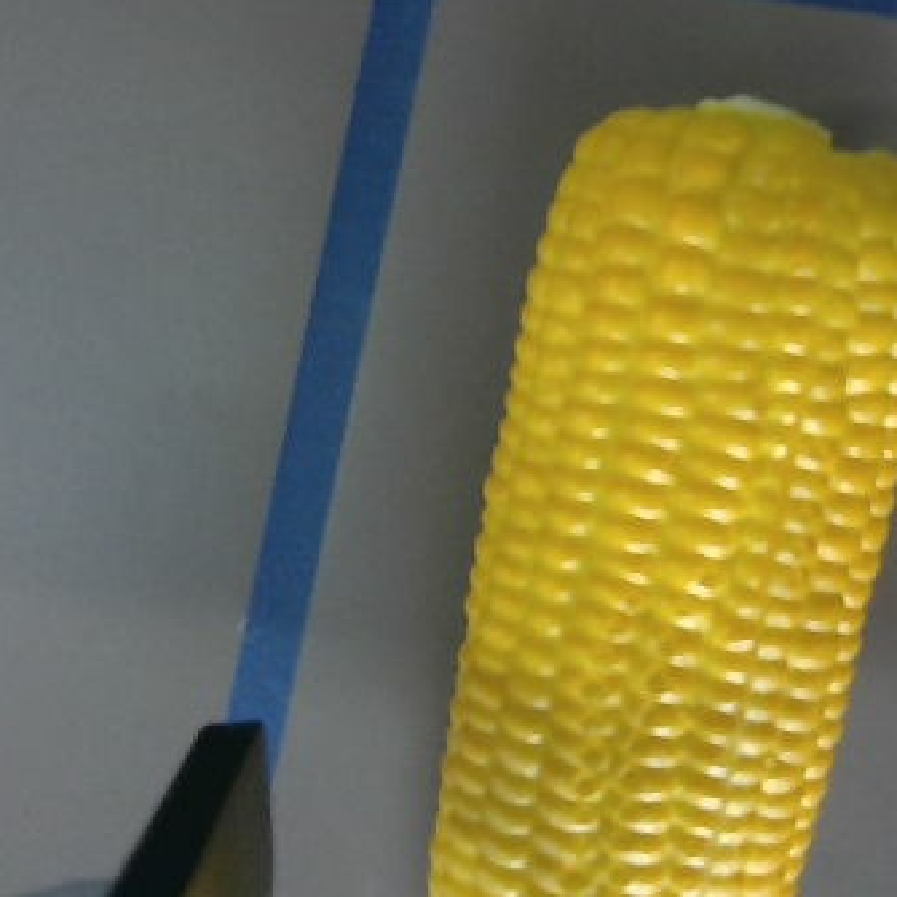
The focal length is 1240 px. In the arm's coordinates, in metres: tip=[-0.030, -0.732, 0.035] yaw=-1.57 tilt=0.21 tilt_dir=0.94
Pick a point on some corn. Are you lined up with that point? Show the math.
Corn: at (708, 512)
Spot straight below the gripper: (635, 746)
Gap right in the picture ≈ 0.010 m
Gap up in the picture ≈ 0.032 m
Picture right, in the arm's axes = (cos(yaw), sin(yaw)) = (cos(-1.57), sin(-1.57)) = (0.001, -1.000)
Picture up, in the arm's axes = (-sin(yaw), cos(yaw)) = (1.000, 0.001)
Move = gap right × picture right + gap up × picture up = 0.010 × (0.001, -1.000) + 0.032 × (1.000, 0.001) = (0.032, -0.010) m
Goal = tip + move = (-0.030, -0.732) + (0.032, -0.010) = (0.002, -0.742) m
Length of the move = √(0.032² + (-0.010)²) = 0.034 m
Lined up (within 0.02 m)? 0.034 ≥ 0.02, so no
